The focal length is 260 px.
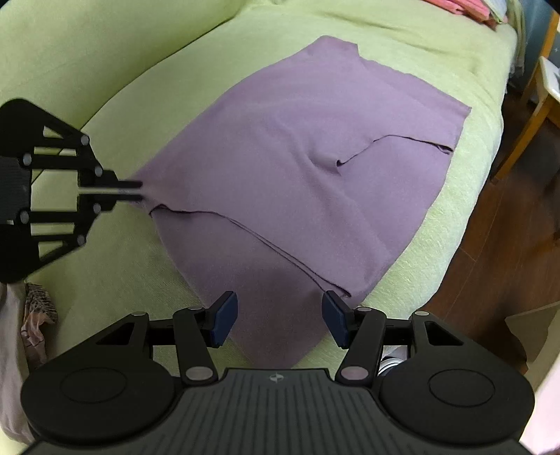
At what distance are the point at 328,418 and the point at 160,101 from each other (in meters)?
0.458

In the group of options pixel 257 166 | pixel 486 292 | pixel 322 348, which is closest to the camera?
pixel 322 348

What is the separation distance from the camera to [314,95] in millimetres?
282

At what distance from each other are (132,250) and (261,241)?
149 millimetres

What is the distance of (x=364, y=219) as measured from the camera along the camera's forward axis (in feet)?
0.724

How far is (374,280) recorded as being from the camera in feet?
0.654

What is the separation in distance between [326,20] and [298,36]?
11.4cm

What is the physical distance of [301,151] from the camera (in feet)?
0.839

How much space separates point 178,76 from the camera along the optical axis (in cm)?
38.0

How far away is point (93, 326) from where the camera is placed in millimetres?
219

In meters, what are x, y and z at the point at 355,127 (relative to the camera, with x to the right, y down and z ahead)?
(0.081, -0.121, 0.256)

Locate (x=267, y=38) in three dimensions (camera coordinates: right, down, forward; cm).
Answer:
(-2.3, -38.2, 38.8)

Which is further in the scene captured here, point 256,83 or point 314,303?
point 256,83

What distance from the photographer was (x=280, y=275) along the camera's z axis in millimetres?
208

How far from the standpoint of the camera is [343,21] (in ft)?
1.296

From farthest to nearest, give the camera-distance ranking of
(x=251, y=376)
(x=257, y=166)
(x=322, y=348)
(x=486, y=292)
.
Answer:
(x=486, y=292) → (x=257, y=166) → (x=322, y=348) → (x=251, y=376)

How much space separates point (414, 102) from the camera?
264 millimetres

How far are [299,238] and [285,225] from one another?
0.018m

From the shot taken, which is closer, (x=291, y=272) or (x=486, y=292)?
(x=291, y=272)

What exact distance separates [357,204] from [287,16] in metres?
0.528

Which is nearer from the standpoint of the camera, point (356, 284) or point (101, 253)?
point (356, 284)

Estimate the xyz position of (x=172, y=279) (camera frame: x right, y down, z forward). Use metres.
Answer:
(-0.103, 0.038, 0.232)

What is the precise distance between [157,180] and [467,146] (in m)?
0.364
